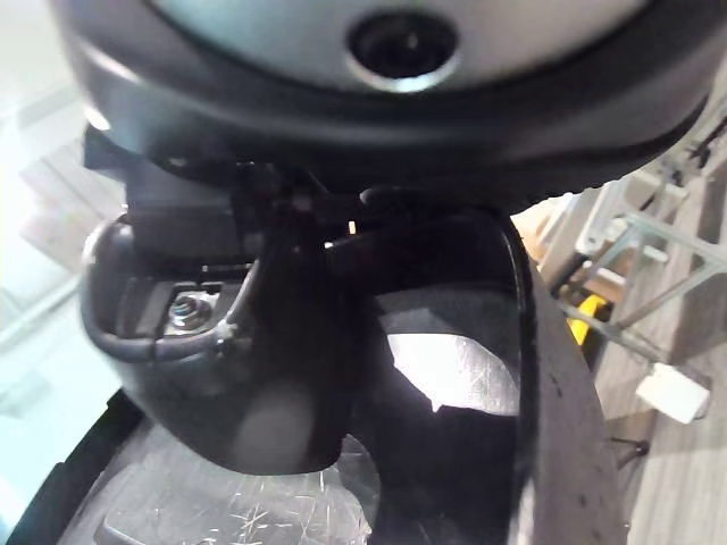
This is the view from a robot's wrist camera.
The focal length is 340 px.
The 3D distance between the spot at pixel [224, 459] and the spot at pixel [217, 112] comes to 3 inches.
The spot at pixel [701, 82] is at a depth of 2 inches.
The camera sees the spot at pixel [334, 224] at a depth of 4 inches.
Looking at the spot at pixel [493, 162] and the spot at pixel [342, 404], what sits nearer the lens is the spot at pixel [493, 162].
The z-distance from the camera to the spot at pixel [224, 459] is 3 inches.
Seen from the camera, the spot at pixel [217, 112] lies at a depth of 2 inches.
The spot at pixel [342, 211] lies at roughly 3 inches from the camera.
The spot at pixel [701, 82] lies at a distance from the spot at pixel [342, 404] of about 4 inches.
